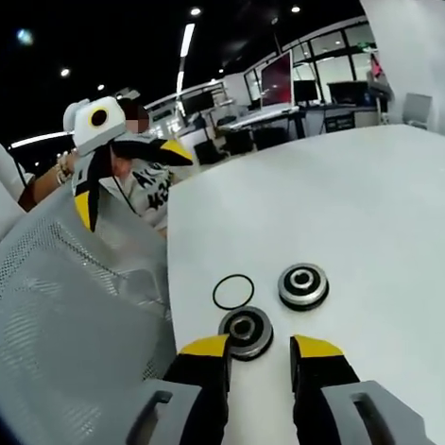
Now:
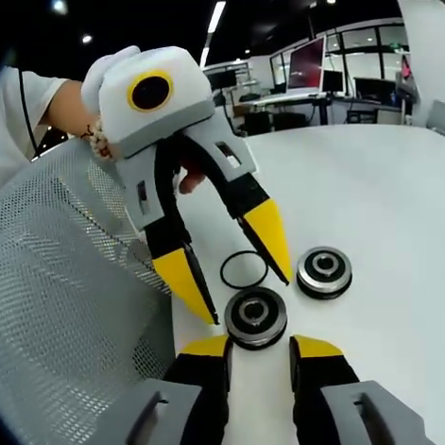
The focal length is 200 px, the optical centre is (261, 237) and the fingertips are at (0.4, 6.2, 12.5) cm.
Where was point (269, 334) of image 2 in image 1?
[258, 346]
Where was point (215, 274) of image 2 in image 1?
[209, 298]
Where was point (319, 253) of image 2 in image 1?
[296, 270]
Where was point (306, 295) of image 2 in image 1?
[289, 308]
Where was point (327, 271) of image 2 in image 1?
[304, 285]
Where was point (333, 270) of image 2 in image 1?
[309, 284]
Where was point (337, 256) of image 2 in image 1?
[313, 270]
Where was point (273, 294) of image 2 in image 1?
[259, 311]
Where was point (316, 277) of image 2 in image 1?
[295, 292]
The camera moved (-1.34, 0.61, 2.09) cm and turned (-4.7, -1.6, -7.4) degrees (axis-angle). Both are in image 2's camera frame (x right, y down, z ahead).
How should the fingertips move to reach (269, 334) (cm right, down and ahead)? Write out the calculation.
Same point in image 1: (258, 346)
Lens distortion: too large to triangulate
Depth ~ 11.3 cm
Right of the camera ~ 0.5 cm
Down from the camera ~ 6.0 cm
From the fingertips = (right, down, depth) - fingertips = (0.5, 6.0, 11.3) - (0.4, 6.2, 12.5) = (0.1, -0.2, -1.2) cm
Between the fingers? yes
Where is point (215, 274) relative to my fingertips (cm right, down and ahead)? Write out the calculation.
Same point in image 1: (209, 298)
Lens distortion: small
Without the rotation = (209, 298) rotated by (4.7, 1.6, 7.4) degrees = (210, 274)
Disparity in x = 210 - 215 = -5 px, too small to triangulate
Depth ~ 17.7 cm
Right of the camera ~ -4.2 cm
Down from the camera ~ 3.4 cm
From the fingertips = (right, down, depth) - fingertips = (-4.2, 3.4, 17.7) - (0.4, 6.2, 12.5) = (-4.6, -2.8, 5.2) cm
Between the fingers? no
